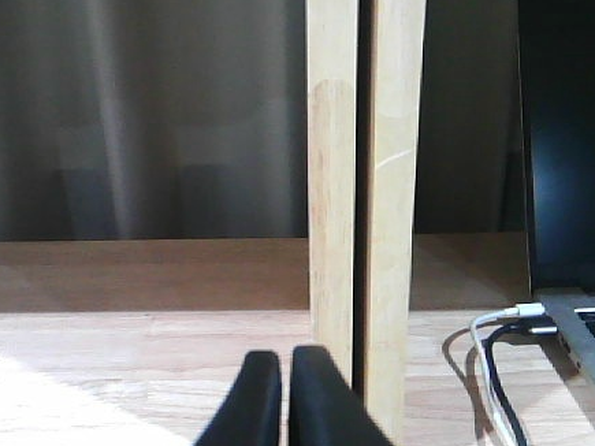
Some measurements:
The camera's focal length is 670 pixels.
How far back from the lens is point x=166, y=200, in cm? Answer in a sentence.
The distance between the lens and point x=166, y=200 is 66.6 cm.
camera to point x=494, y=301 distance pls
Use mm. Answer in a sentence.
The range from the camera to point x=494, y=301 is 494 mm.
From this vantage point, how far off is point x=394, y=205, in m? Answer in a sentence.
Point x=394, y=205 lies at roughly 0.273 m from the camera.
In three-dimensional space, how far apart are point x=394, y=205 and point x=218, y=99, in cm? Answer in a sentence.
The distance of point x=394, y=205 from point x=218, y=99 is about 39.3 cm.
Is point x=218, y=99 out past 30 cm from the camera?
Yes.
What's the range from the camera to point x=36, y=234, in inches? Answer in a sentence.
The distance between the lens and point x=36, y=234 is 26.2 in.
